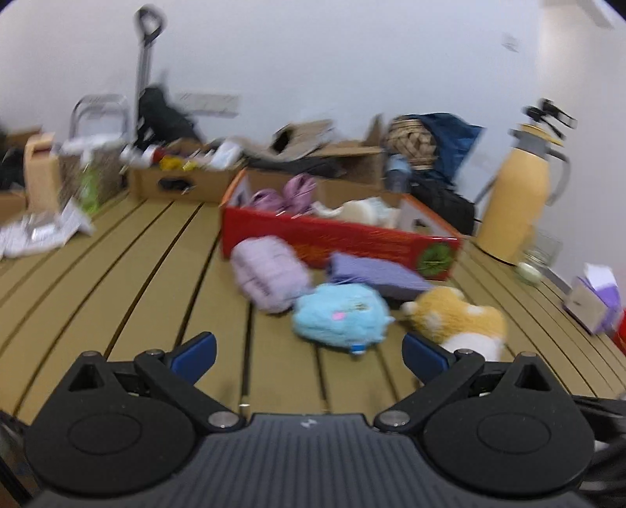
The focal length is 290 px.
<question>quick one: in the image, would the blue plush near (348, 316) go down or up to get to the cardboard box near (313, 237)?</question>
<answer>up</answer>
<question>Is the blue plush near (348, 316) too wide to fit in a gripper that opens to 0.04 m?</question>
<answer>yes</answer>
